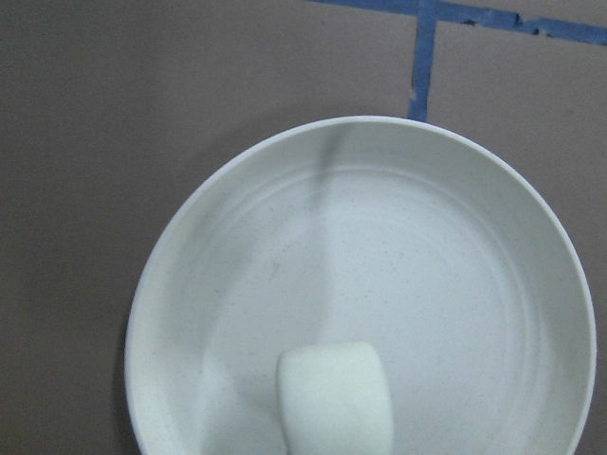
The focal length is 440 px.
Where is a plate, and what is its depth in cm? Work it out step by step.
Position in the image: (382, 231)
Edge pixels: (138, 285), (586, 285)
Span in the image = 586 - 138 = 448 px
Physical span ≈ 20.1 cm
Depth = focal length · physical span / span in the image = 440 · 20.1 / 448 = 19.7 cm
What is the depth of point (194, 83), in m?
0.211
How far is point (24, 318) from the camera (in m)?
0.201
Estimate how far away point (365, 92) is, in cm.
21.8
